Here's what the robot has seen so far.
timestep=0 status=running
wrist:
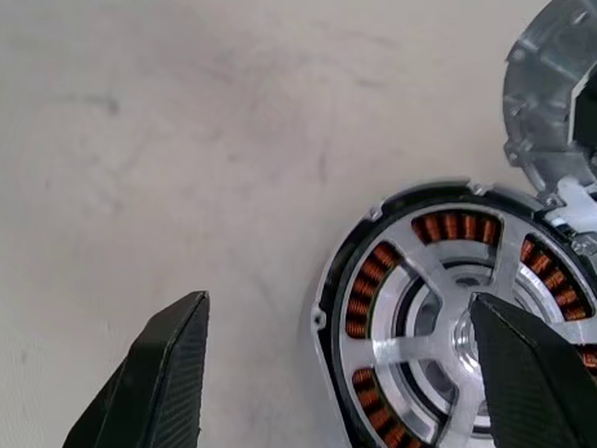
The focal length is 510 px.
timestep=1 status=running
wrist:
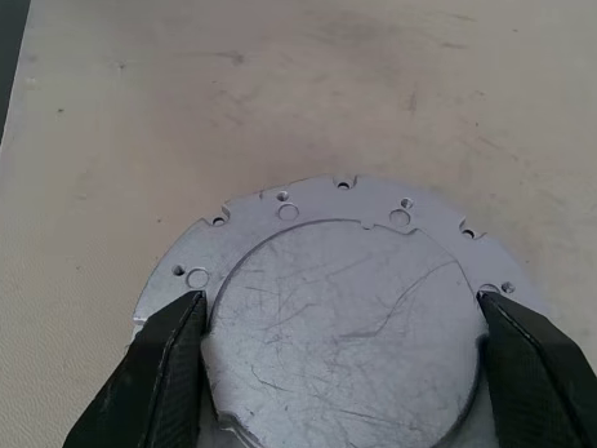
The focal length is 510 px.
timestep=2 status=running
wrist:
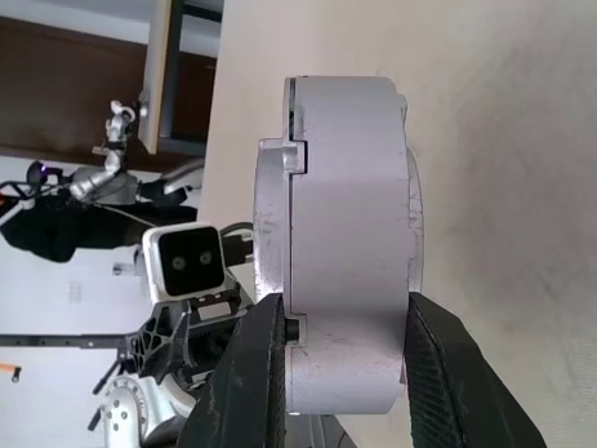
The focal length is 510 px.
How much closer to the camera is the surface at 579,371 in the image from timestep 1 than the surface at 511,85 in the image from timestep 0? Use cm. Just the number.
4.6

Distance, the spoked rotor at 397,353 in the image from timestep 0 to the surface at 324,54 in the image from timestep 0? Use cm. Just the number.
11.5

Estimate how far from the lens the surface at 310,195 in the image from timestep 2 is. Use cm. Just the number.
9.4

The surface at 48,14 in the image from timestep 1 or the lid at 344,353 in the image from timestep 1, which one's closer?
lid at 344,353 in the image from timestep 1

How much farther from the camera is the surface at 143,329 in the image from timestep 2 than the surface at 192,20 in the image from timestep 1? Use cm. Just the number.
9.0

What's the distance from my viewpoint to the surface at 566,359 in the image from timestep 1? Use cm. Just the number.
7.8

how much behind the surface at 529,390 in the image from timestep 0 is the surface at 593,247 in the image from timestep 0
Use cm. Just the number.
6.0

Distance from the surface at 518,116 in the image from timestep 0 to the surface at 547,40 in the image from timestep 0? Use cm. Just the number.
2.3

